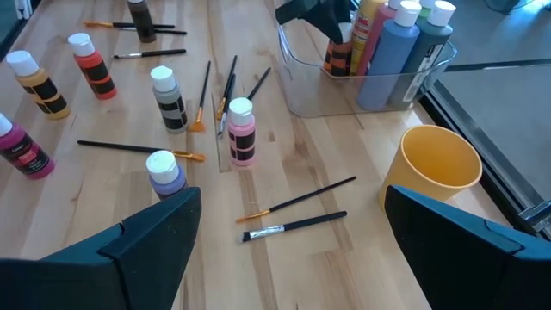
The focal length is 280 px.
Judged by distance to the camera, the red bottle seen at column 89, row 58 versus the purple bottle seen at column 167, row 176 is farther.
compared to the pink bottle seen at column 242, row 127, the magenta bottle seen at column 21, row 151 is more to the left in this shot.
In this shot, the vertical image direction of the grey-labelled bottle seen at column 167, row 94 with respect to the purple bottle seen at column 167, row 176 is up.
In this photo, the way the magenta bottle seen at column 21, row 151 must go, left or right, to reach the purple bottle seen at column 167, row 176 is right.
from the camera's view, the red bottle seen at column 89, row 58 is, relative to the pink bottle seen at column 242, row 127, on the left.
